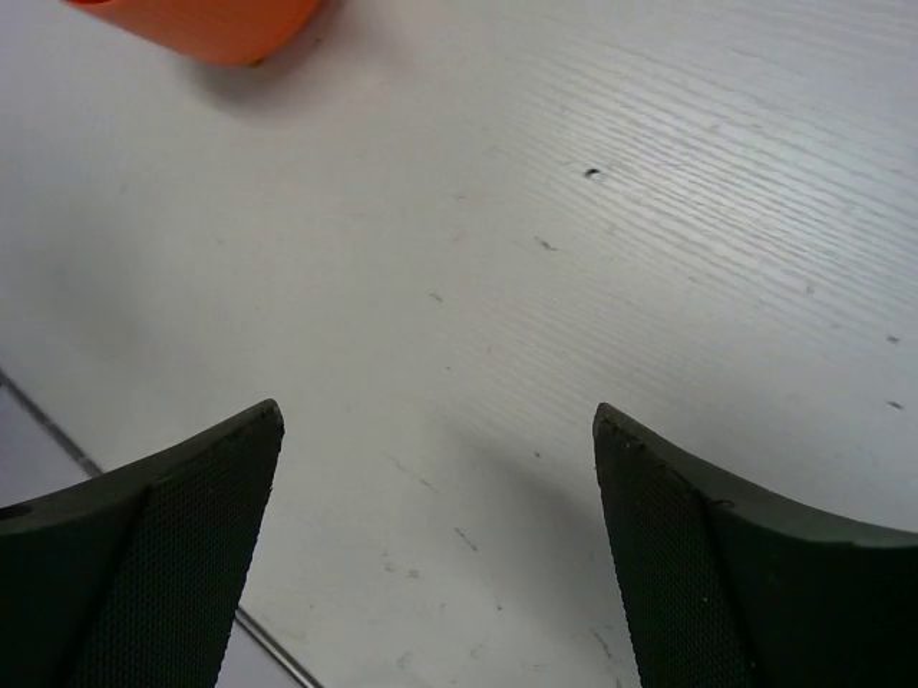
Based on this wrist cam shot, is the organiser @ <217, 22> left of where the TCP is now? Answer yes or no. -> Yes
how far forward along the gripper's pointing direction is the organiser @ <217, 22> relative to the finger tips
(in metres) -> 0.214 meters
